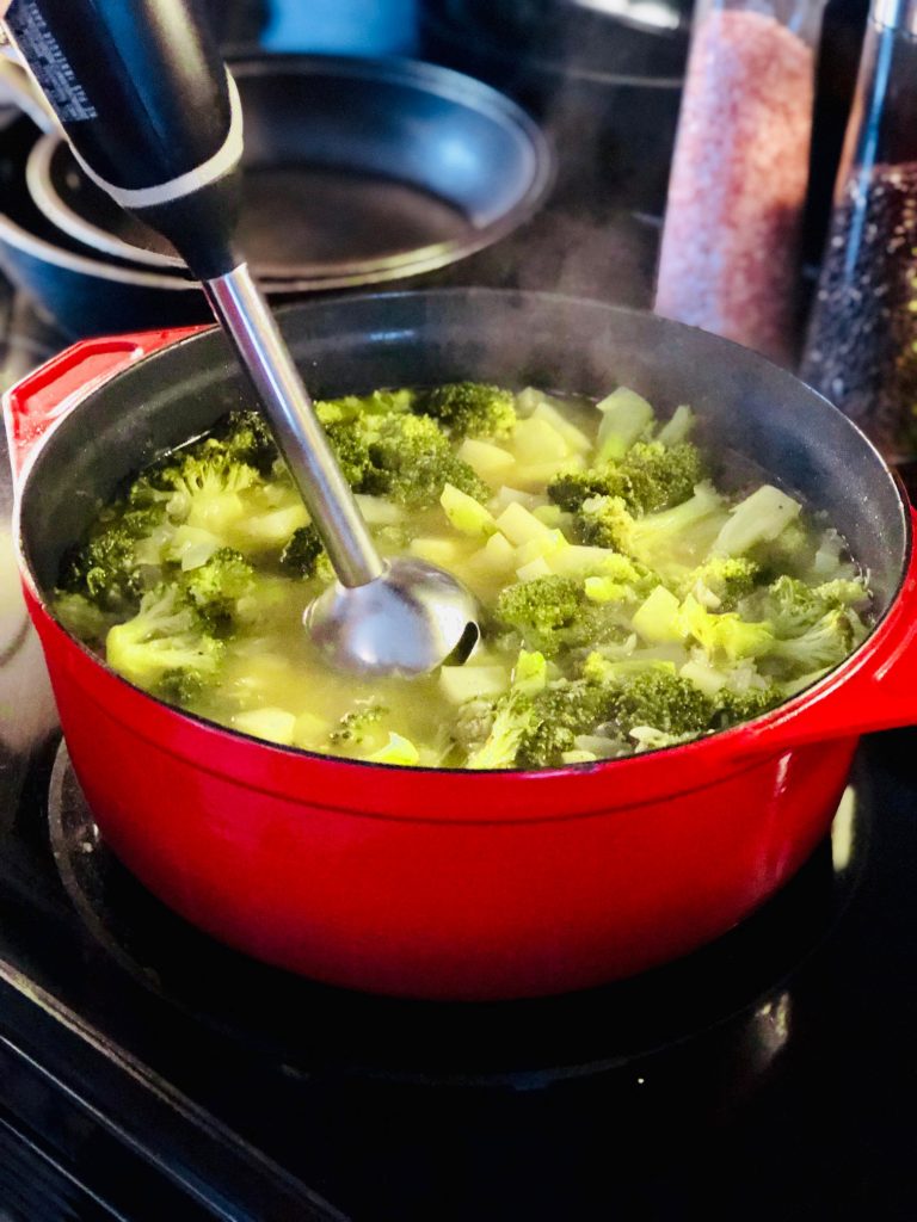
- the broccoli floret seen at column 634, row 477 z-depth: 26 inches.
